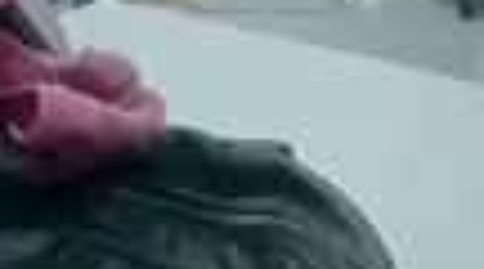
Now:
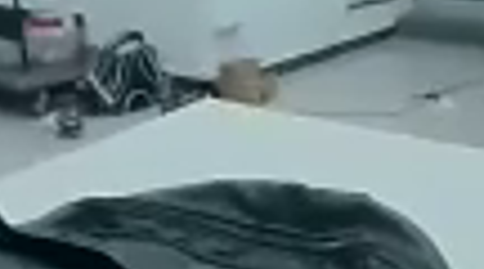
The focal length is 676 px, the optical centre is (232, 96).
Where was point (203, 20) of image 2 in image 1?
out of view
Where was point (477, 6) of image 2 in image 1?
out of view
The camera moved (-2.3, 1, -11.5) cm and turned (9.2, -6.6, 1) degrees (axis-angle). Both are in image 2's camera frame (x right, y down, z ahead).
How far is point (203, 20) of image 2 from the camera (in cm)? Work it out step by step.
Same point in image 1: out of view, so can't triangulate
Depth ≈ 350.0 cm
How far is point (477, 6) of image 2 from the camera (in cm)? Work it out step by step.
Same point in image 1: out of view, so can't triangulate
Depth ≈ 504.3 cm
